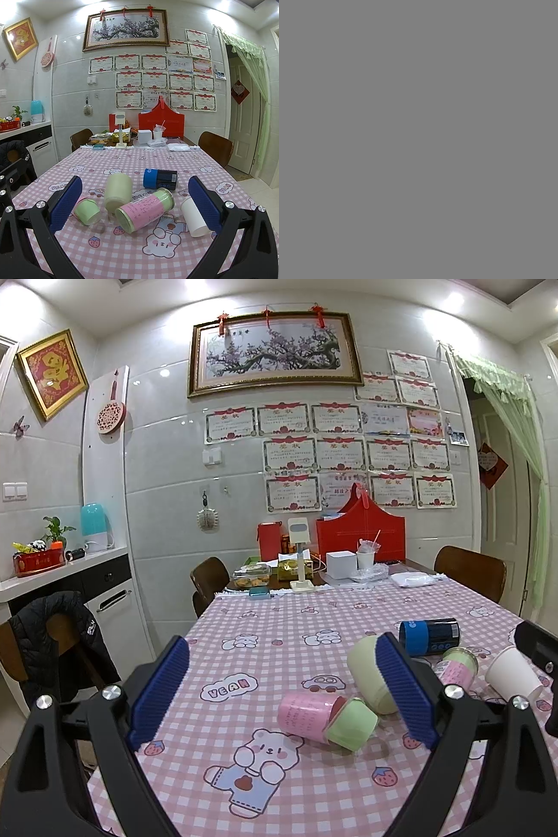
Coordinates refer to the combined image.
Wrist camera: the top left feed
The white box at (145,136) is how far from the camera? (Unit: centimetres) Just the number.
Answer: 97.8
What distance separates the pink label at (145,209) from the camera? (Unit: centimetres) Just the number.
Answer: 25.9
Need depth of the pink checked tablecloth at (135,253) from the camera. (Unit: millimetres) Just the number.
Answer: 195
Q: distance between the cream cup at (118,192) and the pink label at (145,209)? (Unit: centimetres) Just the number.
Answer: 9.3
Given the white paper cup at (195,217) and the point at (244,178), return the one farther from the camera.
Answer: point at (244,178)
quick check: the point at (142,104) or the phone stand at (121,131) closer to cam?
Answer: phone stand at (121,131)
